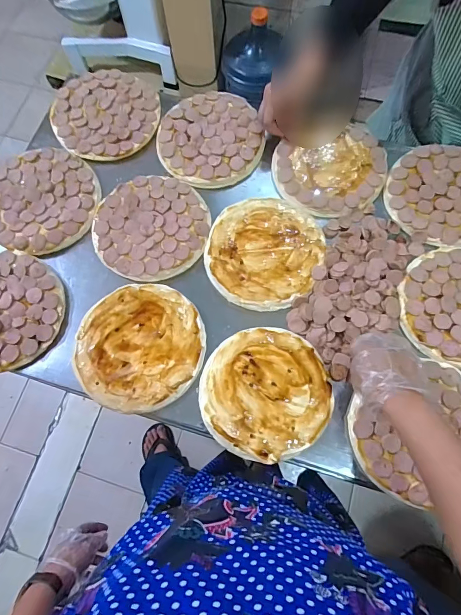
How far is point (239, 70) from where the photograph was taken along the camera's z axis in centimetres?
148.2

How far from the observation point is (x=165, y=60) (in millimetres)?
1691

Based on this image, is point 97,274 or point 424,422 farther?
point 97,274

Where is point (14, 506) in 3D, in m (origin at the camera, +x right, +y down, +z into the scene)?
(-0.761, 0.701, 1.305)

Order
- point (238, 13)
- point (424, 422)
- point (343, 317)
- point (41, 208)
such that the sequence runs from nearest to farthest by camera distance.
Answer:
1. point (424, 422)
2. point (343, 317)
3. point (41, 208)
4. point (238, 13)

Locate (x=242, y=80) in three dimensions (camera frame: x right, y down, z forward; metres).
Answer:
(0.049, -0.907, 1.480)

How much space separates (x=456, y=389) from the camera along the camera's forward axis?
538mm

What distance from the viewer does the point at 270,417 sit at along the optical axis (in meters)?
0.549

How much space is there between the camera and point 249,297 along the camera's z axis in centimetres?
60.7

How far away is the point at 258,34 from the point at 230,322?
1.242 metres

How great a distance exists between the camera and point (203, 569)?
243 mm

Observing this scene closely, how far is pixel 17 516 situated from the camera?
1.283 meters

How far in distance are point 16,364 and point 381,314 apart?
22.83 inches

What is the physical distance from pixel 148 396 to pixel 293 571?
1.184ft

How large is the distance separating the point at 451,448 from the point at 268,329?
0.957 ft

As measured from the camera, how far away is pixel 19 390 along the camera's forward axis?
1378 mm

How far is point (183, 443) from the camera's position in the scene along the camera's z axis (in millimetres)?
1301

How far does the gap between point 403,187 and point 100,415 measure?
120.3 centimetres

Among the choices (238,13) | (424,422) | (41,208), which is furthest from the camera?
(238,13)

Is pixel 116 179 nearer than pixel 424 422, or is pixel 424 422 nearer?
pixel 424 422

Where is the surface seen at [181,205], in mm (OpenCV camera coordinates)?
(-87, -180, 657)

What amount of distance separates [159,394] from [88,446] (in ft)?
3.093

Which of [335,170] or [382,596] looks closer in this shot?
[382,596]
